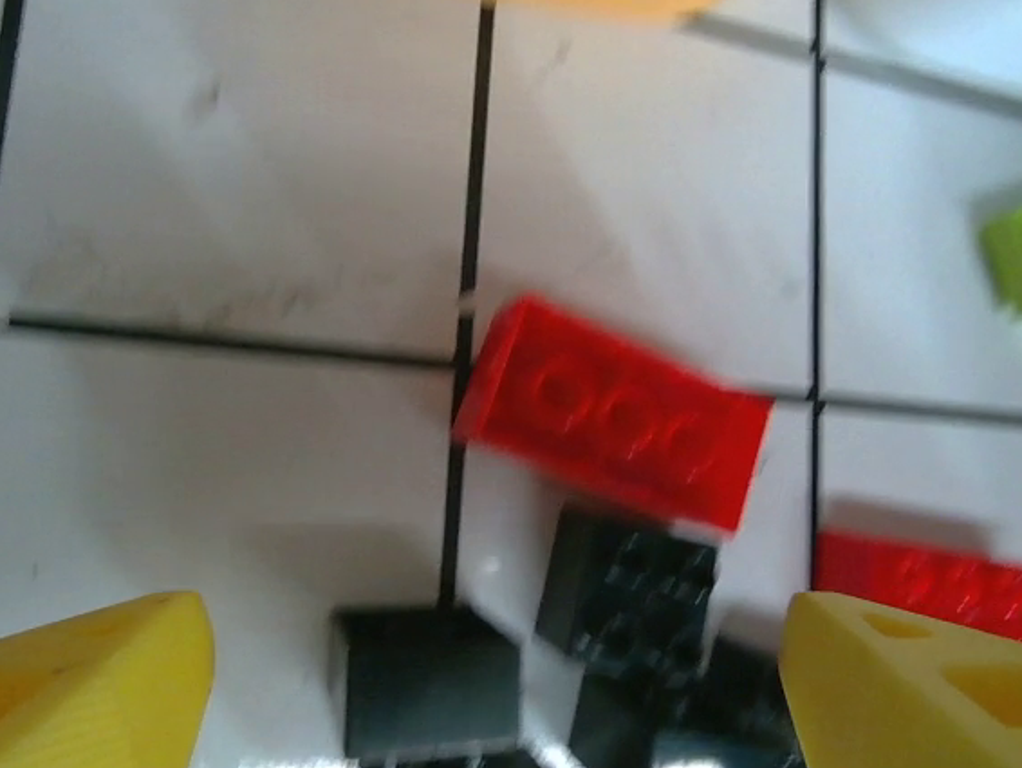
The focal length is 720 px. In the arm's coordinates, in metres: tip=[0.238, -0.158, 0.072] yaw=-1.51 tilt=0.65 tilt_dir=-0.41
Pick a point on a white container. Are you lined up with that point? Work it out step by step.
White container: at (963, 0)
Where the gripper would land if lowered vertically: (393, 553)
Error right in the picture: about 0.136 m
Error up in the picture: about 0.135 m
Picture right, in the arm's axes = (cos(yaw), sin(yaw)) = (cos(-1.51), sin(-1.51)) = (0.061, -0.998)
Picture up, in the arm's axes = (-sin(yaw), cos(yaw)) = (0.998, 0.061)
Move = error right * picture right + error up * picture up = 0.136 * (0.061, -0.998) + 0.135 * (0.998, 0.061) = (0.143, -0.127) m
Goal = tip + move = (0.238, -0.158) + (0.143, -0.127) = (0.381, -0.285) m
Distance to move = sqrt(0.143^2 + (-0.127)^2) = 0.191 m
Lined up (within 0.02 m)? 0.191 >= 0.02, so no
